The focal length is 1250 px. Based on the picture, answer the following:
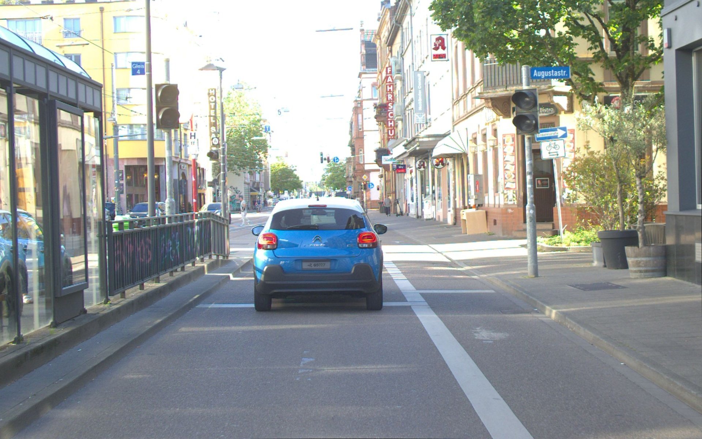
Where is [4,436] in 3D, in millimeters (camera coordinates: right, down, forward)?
(-2106, 1343, 7662)

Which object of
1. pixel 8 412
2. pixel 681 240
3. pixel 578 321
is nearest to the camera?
pixel 8 412

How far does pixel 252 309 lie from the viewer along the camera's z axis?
54.8 ft

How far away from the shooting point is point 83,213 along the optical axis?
12.6m

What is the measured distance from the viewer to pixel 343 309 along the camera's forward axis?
16463 mm

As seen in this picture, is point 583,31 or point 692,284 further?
point 583,31

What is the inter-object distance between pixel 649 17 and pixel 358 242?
1577 cm

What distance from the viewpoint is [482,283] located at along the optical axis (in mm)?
20995

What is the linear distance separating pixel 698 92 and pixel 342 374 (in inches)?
375

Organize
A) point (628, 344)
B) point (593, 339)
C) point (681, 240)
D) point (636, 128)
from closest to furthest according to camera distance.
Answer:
point (628, 344) → point (593, 339) → point (636, 128) → point (681, 240)

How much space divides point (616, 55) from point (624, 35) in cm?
93

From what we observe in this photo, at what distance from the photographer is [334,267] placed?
1563 centimetres

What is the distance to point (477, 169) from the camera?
48.4 meters

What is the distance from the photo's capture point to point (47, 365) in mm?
10356

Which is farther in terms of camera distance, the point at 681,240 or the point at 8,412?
the point at 681,240

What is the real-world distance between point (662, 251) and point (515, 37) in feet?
42.6

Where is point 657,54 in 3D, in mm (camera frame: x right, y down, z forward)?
(7448, -3839, 30206)

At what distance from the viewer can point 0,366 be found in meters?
9.34

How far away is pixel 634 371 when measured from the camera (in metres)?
10.7

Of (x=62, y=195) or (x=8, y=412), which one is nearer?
(x=8, y=412)

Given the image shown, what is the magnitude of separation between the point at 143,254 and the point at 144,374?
5.20 meters

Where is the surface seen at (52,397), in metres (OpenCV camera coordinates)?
(-2.15, 1.31, 9.07)

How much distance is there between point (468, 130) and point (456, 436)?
129ft
